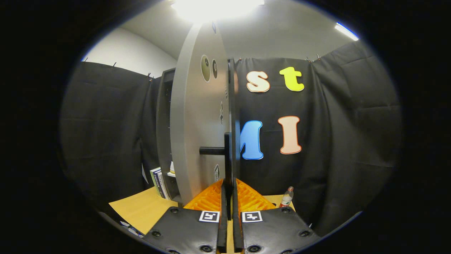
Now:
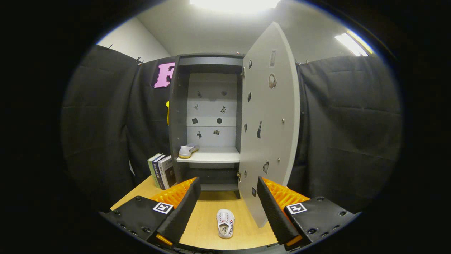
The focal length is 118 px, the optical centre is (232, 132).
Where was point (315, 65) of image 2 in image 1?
[328, 59]
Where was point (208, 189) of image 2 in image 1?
hidden
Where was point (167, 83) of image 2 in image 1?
hidden
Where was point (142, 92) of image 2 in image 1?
[152, 107]
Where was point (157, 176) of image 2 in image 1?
[158, 185]
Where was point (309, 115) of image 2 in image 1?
[330, 122]
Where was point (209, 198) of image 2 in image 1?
hidden
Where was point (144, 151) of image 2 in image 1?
[155, 161]
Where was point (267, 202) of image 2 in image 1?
on the gripper
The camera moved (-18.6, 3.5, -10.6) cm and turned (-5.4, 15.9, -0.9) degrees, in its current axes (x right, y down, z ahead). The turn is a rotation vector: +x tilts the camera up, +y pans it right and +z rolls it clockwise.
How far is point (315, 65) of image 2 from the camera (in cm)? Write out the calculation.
In image 1: (328, 59)
Lens distortion: too large to triangulate
Depth by eye ~ 74.5 cm
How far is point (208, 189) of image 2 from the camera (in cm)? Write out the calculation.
In image 1: hidden, so can't triangulate
Depth by eye ~ 54.2 cm
